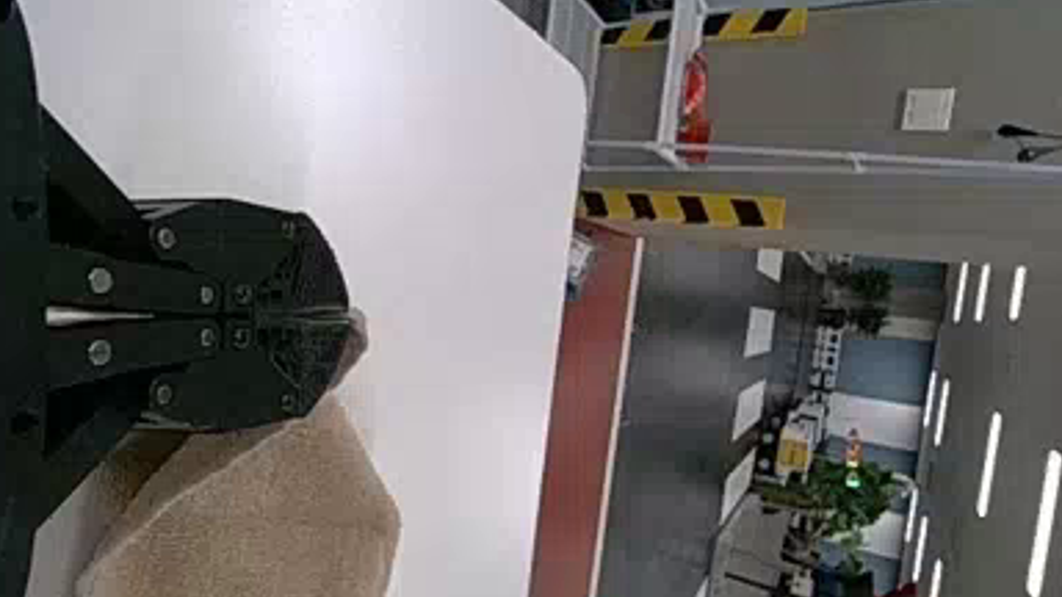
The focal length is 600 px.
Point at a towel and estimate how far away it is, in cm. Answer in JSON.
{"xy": [253, 537], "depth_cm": 28.1}
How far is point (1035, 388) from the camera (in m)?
5.927
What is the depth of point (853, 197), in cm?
185.8
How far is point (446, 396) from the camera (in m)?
0.460
